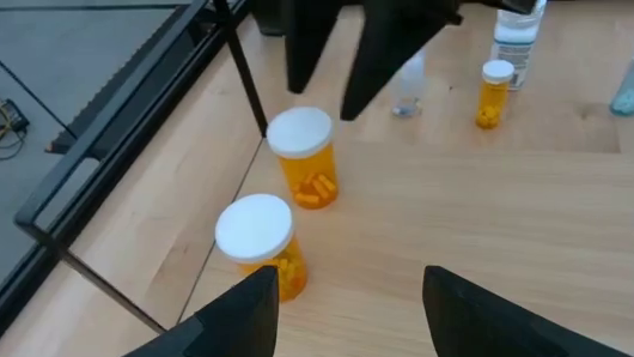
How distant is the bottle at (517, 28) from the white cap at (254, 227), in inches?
~12.7 in
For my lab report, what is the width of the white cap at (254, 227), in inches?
1.8 in wide.
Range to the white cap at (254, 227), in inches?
The camera is 8.7 in from the white cap at (254, 227).
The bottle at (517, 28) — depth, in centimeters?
Its depth is about 35.9 cm.
